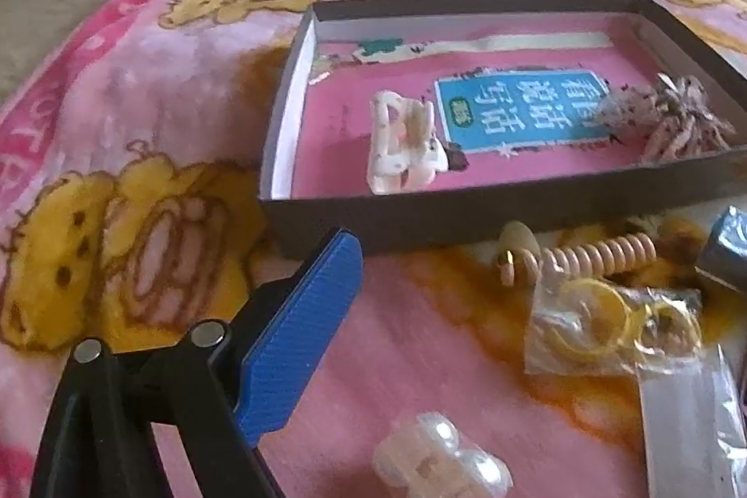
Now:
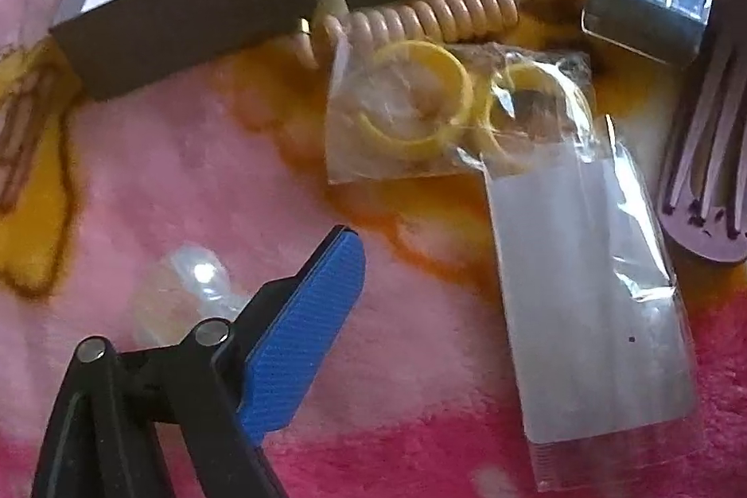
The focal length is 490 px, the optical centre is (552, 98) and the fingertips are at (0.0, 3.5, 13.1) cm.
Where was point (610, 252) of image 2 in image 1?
[715, 431]
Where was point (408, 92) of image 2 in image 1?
[589, 320]
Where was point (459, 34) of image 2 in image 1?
[615, 270]
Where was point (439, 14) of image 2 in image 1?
[604, 257]
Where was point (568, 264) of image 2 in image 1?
[689, 437]
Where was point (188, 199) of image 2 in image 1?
[400, 369]
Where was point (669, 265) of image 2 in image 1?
[746, 437]
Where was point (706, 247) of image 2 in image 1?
out of view
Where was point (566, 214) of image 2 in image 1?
[689, 407]
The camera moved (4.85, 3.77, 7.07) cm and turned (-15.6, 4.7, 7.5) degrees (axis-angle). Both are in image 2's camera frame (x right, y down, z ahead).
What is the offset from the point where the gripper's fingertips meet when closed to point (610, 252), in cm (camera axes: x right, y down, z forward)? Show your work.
Same point in image 1: (715, 431)
Lens distortion: too large to triangulate
Depth ≈ 11.2 cm
Right of the camera ≈ 1.4 cm
Down from the camera ≈ 3.7 cm
Offset = (right, down, depth) - fingertips = (1.4, 3.7, 11.2) - (0.0, 3.5, 13.1) = (1.4, 0.2, -1.9) cm
If I closed now, would that point be between the fingertips? yes
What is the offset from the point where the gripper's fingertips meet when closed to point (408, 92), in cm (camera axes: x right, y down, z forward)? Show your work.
Same point in image 1: (589, 320)
Lens distortion: large, but it mostly cancels out here
With the camera's turn undone = (589, 320) rotated by (15.6, -4.7, -7.5) degrees = (565, 170)
Disparity in x = 565 - 408 = 157 px
Pixels from centre = 565 - 552 = 13 px
Depth = (focal length · move right - pixels from centre · move ahead) / disparity = (490 · 4.85 - 13 · 7.07) / 157 = (2376.5 - 91.91) / 157 = 2284.59 / 157 = 14.6 cm
Right of the camera = (x - centre x) · depth / focal length = (408 - 552) · 14.6 / 490 = -4.3 cm
Down from the camera = (y - centre y) · depth / focal length = (92 - 98) · 14.6 / 490 = -0.2 cm
Offset = (right, down, depth) - fingertips = (-4.3, -0.2, 14.6) - (0.0, 3.5, 13.1) = (-4.3, -3.7, 1.5) cm
If I closed now, would that point be between the fingertips? no
